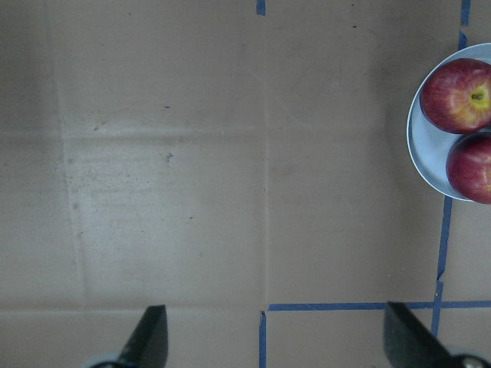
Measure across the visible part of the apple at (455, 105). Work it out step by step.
Actual size ≈ 7.5 cm
Endpoints: (455, 60), (455, 133)
Size in the image = 133 − 60 = 73 px
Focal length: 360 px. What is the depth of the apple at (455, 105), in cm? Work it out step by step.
Distance from the camera = focal length × actual size ÷ size in the image = 360 × 7.5 ÷ 73 = 37.0 cm
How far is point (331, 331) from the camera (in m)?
0.493
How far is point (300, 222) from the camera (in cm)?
46.0
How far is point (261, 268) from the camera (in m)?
0.473
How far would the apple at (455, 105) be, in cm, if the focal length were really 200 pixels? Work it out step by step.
Distance from the camera = focal length × actual size ÷ size in the image = 200 × 7.5 ÷ 73 = 20.5 cm
